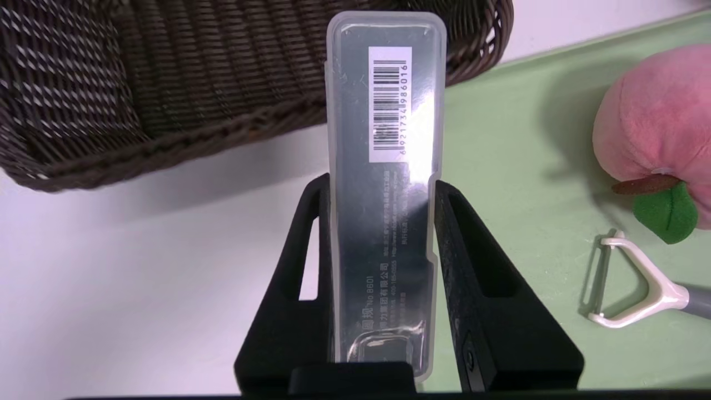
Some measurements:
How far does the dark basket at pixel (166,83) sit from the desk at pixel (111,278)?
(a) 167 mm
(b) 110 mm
a
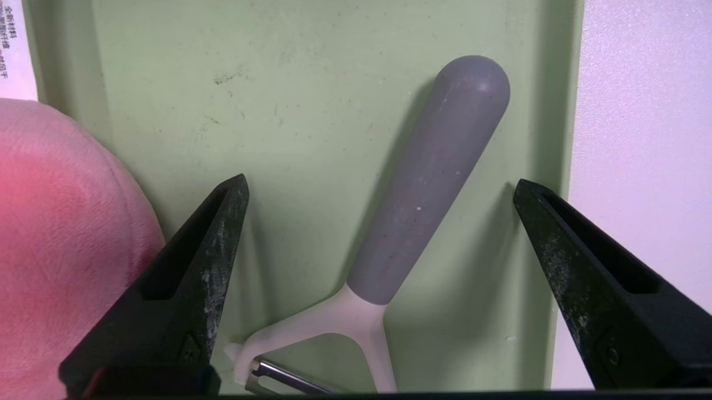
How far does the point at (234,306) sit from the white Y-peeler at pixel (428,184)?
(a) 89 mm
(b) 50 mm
a
